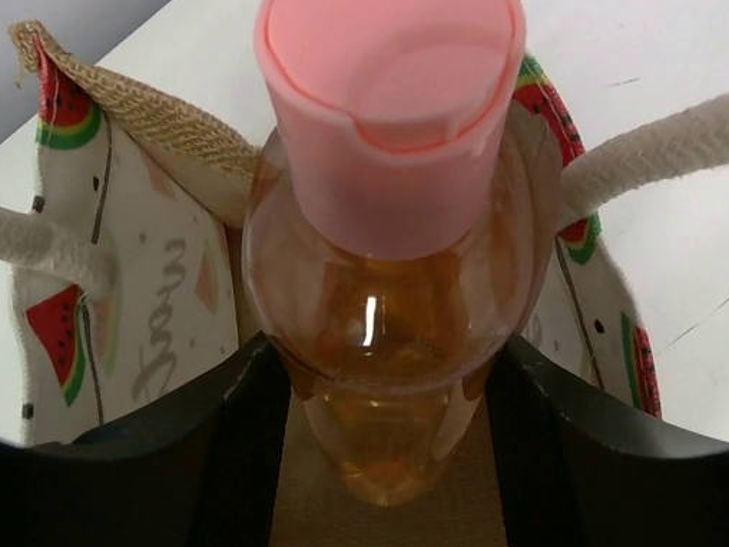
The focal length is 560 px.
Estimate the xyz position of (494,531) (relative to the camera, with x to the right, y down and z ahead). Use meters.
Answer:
(0.053, 0.105, 0.225)

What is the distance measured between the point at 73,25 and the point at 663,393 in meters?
0.356

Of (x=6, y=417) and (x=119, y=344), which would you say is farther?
(x=6, y=417)

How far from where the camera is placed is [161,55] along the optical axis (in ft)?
1.017

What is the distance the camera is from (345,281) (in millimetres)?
92

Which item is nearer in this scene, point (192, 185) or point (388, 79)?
point (388, 79)

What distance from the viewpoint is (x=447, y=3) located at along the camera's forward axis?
6.7 centimetres

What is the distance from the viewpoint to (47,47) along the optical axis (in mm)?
122

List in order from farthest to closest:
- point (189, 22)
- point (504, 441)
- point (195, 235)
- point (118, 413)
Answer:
point (189, 22), point (195, 235), point (118, 413), point (504, 441)

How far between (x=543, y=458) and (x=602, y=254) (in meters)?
0.056

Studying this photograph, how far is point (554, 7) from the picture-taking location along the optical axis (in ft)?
0.936

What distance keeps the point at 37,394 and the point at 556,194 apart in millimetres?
118

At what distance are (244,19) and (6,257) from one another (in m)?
0.237

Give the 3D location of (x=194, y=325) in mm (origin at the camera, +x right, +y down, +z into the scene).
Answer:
(-61, 19, 206)

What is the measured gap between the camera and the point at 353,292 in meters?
0.092

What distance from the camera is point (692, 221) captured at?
10.15 inches

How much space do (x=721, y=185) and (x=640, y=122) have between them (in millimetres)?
49

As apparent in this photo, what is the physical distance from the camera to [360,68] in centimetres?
6.5

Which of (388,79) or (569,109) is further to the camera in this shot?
(569,109)

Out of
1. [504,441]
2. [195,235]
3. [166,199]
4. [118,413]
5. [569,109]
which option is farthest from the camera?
[569,109]

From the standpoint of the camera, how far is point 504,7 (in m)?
0.068

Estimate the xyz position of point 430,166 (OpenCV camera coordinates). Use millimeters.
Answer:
(8, -13, 70)

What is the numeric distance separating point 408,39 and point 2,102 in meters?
0.330
